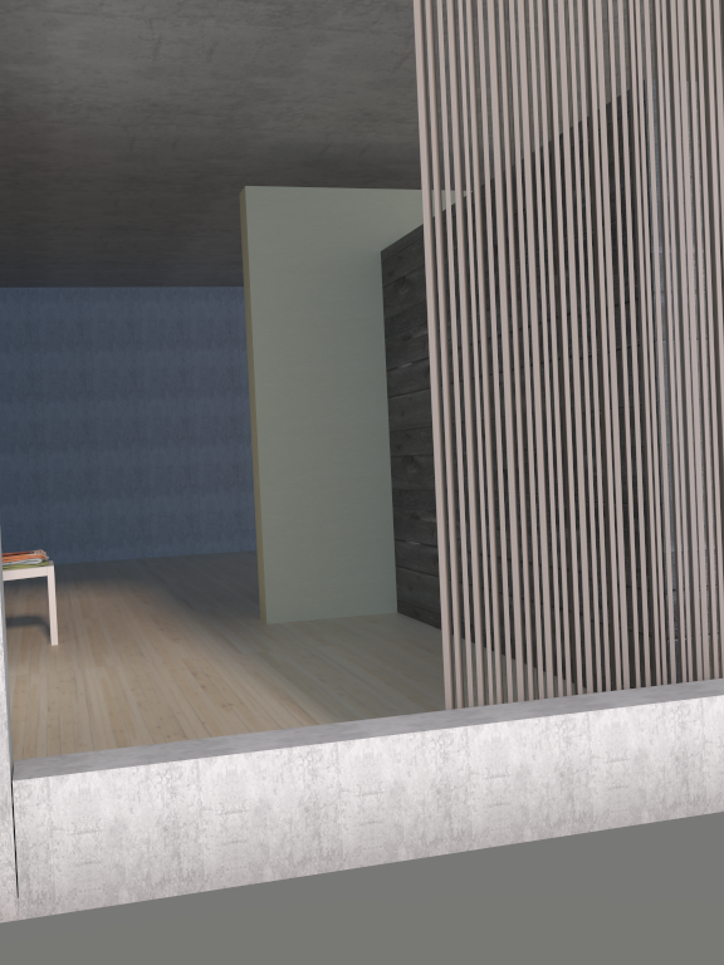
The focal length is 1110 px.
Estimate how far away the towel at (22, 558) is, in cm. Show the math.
Endpoints: (1, 560), (48, 556)
Real size ≈ 25.8 cm
Apparent size = √((48 − 1)² + (560 − 556)²) = 47 px
Distance from the camera = focal length × real size / apparent size = 1110 × 25.8 / 47 = 609.3 cm
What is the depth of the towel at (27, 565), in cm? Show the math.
Endpoints: (2, 567), (51, 562)
Real size ≈ 27.3 cm
Apparent size = √((51 − 2)² + (567 − 562)²) = 49 px
Distance from the camera = focal length × real size / apparent size = 1110 × 27.3 / 49 = 618.4 cm
